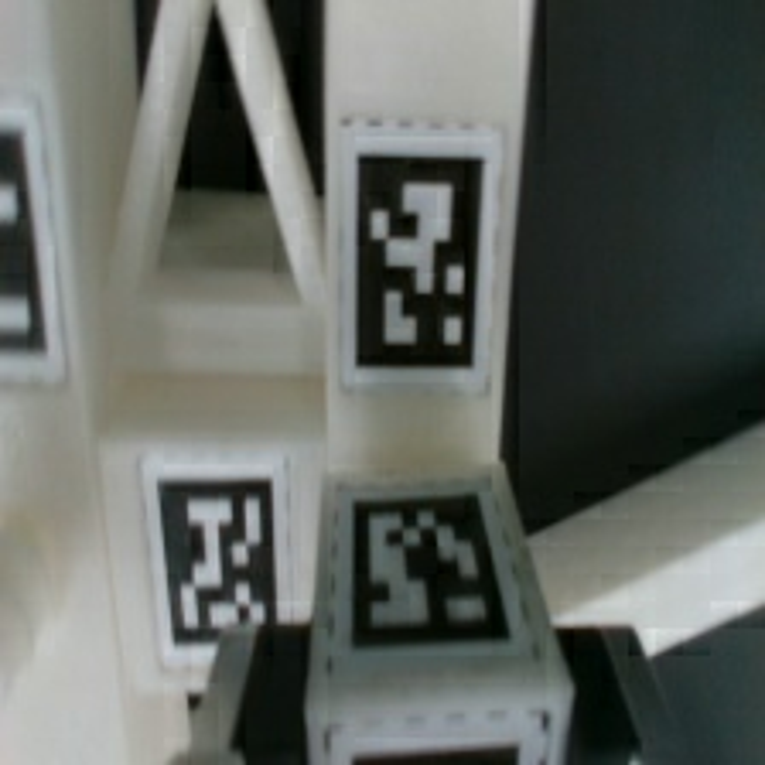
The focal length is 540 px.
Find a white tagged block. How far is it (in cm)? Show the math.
Location: (220, 527)
Edge pixels: (150, 562), (286, 557)
Apparent span = √((286 − 150)² + (562 − 557)²) = 136 px
True span ≈ 2.4 cm
Depth = focal length × true span / apparent span = 540 × 2.4 / 136 = 9.5 cm
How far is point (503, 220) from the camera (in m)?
0.084
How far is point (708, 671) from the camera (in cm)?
23.5
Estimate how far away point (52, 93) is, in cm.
7.9
